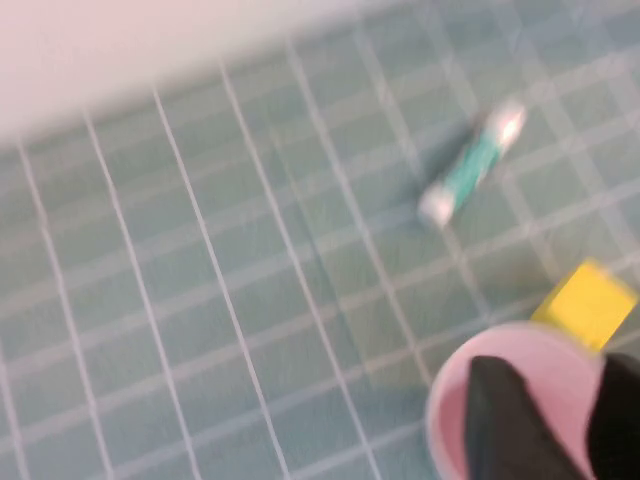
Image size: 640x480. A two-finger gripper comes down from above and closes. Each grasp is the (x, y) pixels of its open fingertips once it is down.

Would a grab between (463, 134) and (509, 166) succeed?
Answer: Yes

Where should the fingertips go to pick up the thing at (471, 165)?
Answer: [[444, 151], [497, 189]]

